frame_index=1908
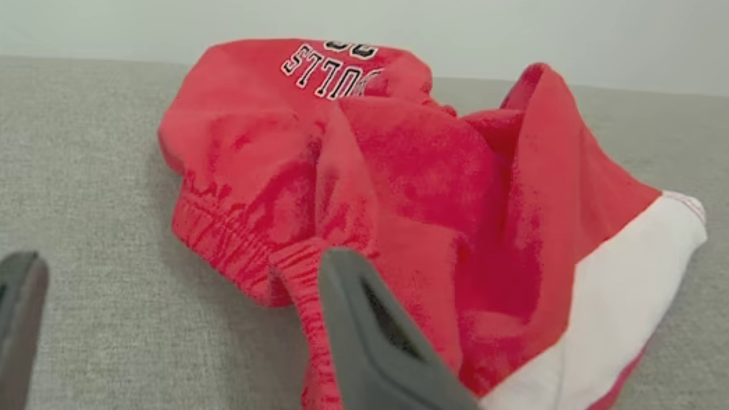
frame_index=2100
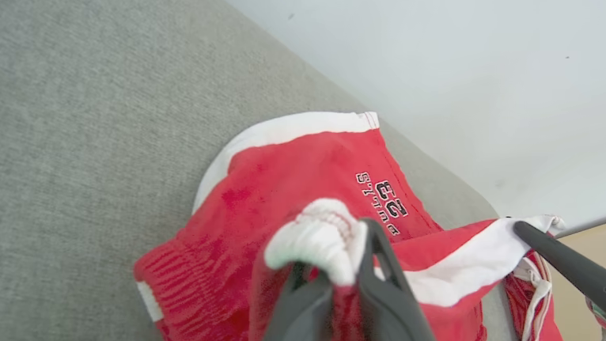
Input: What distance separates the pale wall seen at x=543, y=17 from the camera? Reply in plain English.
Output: Looking through the camera, the pale wall seen at x=543, y=17 is about 555 mm away.
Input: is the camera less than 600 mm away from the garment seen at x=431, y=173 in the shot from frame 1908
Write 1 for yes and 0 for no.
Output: 1
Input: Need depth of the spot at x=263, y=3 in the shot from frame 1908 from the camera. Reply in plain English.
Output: The depth of the spot at x=263, y=3 in the shot from frame 1908 is 686 mm.
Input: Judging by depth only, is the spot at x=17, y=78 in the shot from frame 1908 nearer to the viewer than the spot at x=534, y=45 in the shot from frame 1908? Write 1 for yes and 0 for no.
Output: 1
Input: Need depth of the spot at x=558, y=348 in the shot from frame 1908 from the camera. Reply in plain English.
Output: The distance from the camera to the spot at x=558, y=348 in the shot from frame 1908 is 215 mm.
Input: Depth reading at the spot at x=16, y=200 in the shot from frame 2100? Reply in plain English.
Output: The range from the camera to the spot at x=16, y=200 in the shot from frame 2100 is 143 mm.
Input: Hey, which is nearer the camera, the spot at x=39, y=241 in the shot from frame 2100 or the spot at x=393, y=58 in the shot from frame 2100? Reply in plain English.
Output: Checking the spot at x=39, y=241 in the shot from frame 2100 against the spot at x=393, y=58 in the shot from frame 2100, the one with less depth is the spot at x=39, y=241 in the shot from frame 2100.
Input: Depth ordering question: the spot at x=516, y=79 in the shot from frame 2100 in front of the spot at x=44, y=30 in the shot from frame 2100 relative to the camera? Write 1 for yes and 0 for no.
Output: 0
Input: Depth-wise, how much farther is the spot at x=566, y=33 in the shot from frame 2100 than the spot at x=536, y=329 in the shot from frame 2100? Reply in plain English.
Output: The additional distance from the camera to the spot at x=566, y=33 in the shot from frame 2100, beyond the spot at x=536, y=329 in the shot from frame 2100, is 167 mm.
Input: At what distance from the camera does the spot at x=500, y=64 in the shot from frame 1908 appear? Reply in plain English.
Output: The distance from the camera to the spot at x=500, y=64 in the shot from frame 1908 comes out to 816 mm.
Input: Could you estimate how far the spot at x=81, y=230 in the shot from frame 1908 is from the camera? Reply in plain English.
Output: The estimated depth of the spot at x=81, y=230 in the shot from frame 1908 from the camera is 250 mm.
